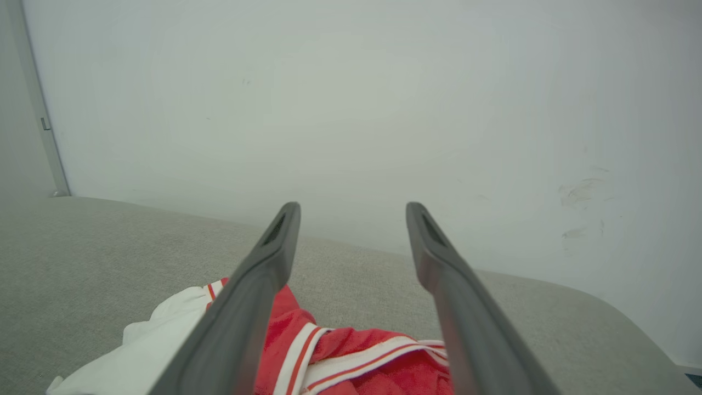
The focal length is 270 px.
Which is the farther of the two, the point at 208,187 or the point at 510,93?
the point at 208,187

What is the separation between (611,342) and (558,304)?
2.72 inches

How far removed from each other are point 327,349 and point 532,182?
541mm

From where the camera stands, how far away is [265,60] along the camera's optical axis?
0.567m

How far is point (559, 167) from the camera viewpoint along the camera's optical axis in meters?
0.523

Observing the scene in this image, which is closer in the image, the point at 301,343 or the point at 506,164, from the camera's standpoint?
the point at 301,343

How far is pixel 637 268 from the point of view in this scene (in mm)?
550

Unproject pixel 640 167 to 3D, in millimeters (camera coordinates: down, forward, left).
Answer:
(-54, 493, -569)

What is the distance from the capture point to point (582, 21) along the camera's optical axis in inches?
17.51

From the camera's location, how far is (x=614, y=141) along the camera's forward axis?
48.9 cm

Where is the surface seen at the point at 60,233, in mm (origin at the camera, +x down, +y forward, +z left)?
(59, 392, 448)

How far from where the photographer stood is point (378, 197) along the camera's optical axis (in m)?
0.614

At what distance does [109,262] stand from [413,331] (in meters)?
0.390

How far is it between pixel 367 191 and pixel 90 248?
48.5cm

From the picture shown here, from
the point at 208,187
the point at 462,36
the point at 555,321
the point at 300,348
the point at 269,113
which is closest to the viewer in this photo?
the point at 300,348

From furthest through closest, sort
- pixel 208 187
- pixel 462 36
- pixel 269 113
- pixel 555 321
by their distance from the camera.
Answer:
pixel 208 187, pixel 269 113, pixel 462 36, pixel 555 321

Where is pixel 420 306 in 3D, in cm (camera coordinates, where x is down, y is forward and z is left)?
(13.7, 32.5, -8.7)

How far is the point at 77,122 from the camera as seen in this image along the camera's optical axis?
72.2 centimetres

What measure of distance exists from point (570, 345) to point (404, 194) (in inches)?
14.84

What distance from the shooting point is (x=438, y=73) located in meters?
0.514

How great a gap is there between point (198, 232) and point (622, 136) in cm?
79.3

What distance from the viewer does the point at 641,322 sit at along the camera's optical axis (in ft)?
1.895

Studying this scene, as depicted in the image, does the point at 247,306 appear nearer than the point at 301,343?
Yes
